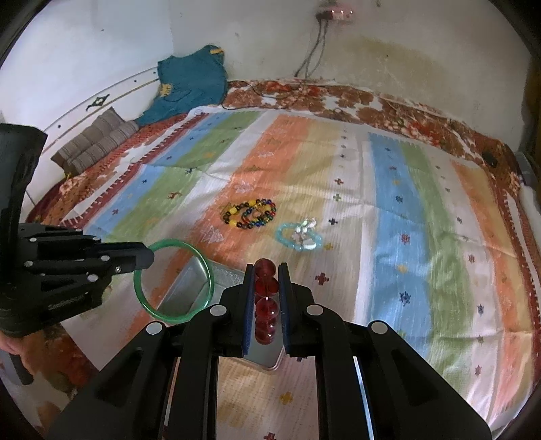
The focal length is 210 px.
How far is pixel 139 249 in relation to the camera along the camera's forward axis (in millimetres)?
145

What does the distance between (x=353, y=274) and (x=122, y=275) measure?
37.3cm

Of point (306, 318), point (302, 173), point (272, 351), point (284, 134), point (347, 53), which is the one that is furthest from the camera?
point (347, 53)

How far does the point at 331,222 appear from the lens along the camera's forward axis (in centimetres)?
35.3

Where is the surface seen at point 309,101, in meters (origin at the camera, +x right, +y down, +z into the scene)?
(0.165, -0.498, 0.752)

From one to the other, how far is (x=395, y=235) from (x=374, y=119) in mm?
574

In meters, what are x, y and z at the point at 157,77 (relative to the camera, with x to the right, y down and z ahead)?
(-0.659, -0.846, 0.866)

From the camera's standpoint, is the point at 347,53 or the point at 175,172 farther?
the point at 347,53

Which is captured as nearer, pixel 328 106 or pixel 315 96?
pixel 328 106

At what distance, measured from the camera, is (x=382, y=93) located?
0.73 metres

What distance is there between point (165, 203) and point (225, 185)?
0.441ft

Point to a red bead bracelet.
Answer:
(266, 301)

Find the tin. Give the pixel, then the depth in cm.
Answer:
[189,284], 23.6 cm

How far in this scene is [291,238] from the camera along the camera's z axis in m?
0.34

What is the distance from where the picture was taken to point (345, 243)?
0.32 metres

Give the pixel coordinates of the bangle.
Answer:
[142, 298]

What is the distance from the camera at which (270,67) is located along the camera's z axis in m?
0.85

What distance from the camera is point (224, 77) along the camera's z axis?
2.951 feet

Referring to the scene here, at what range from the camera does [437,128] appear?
593 mm

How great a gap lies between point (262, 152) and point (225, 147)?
0.366 feet
